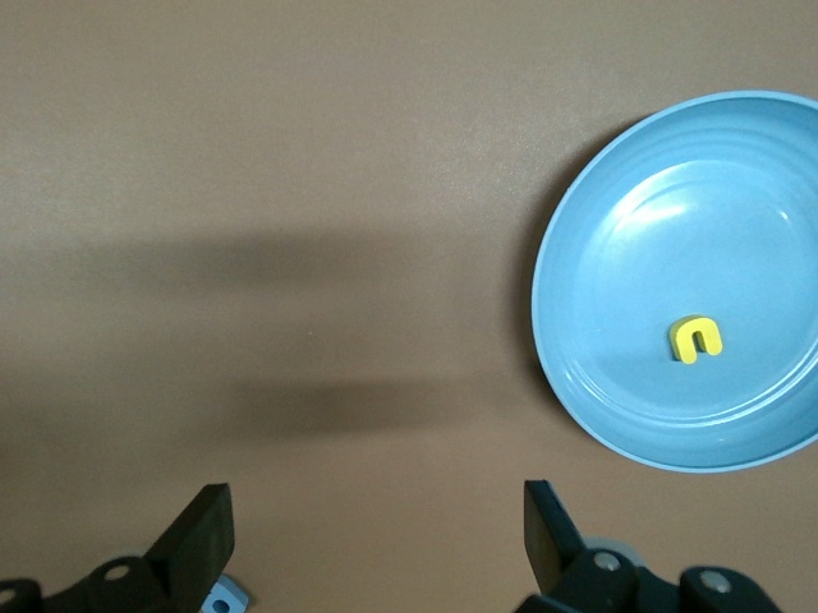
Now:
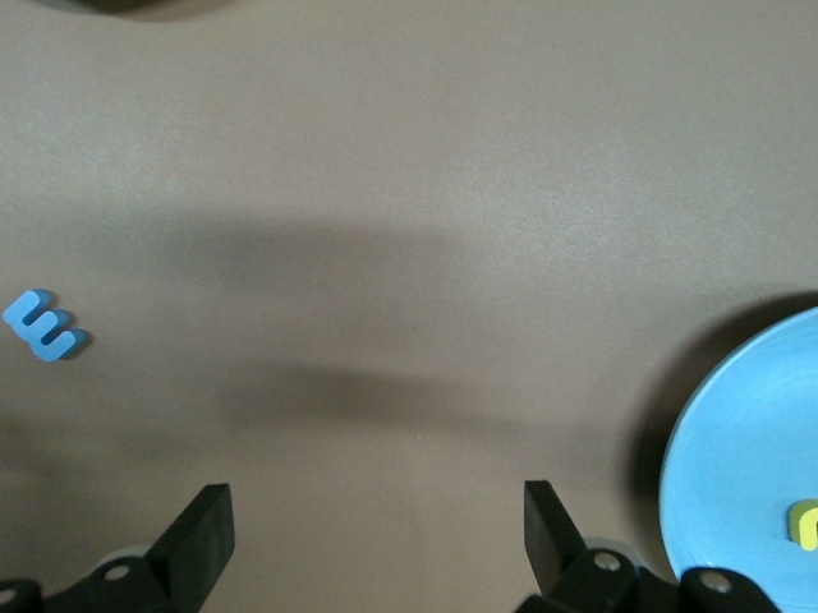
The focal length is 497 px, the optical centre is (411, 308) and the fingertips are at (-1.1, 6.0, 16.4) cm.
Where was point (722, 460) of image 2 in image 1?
[596, 296]
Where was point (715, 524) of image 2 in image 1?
[603, 360]
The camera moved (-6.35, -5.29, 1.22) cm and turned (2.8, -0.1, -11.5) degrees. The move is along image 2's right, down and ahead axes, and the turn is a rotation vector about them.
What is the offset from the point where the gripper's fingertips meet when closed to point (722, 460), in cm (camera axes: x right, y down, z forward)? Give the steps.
Match in image 1: (596, 296)
Lens distortion: small
With the camera's turn undone = (596, 296) rotated by (-2.8, 0.1, 11.5) degrees = (594, 357)
Disparity in x = 594 - 722 = -128 px
Pixels from centre = 594 - 411 = 183 px
Depth = (focal length * move right - pixels from centre * move ahead) / disparity = (497 * (-6.35) - 183 * 1.22) / (-128) = (-3155.95 - 223.26) / (-128) = -3379.21 / (-128) = 26.4 cm
Right of the camera ≈ 16.8 cm
Down from the camera ≈ 8.2 cm
Offset = (right, down, depth) - fingertips = (16.8, 8.2, 26.4) - (-1.1, 6.0, 16.4) = (17.9, 2.2, 10.0) cm
If I closed now, would that point be between the fingertips? no
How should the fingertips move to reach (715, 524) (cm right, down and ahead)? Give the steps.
Match in image 1: (603, 360)
Lens distortion: small
With the camera's turn undone = (603, 360) rotated by (-2.8, 0.1, 11.5) degrees = (589, 422)
Disparity in x = 589 - 715 = -126 px
Pixels from centre = 589 - 411 = 178 px
Depth = (focal length * move right - pixels from centre * move ahead) / disparity = (497 * (-6.35) - 178 * 1.22) / (-126) = (-3155.95 - 217.16) / (-126) = -3373.11 / (-126) = 26.8 cm
Right of the camera ≈ 16.6 cm
Down from the camera ≈ 11.8 cm
Offset = (right, down, depth) - fingertips = (16.6, 11.8, 26.8) - (-1.1, 6.0, 16.4) = (17.7, 5.8, 10.4) cm
If I closed now, would that point be between the fingertips? no
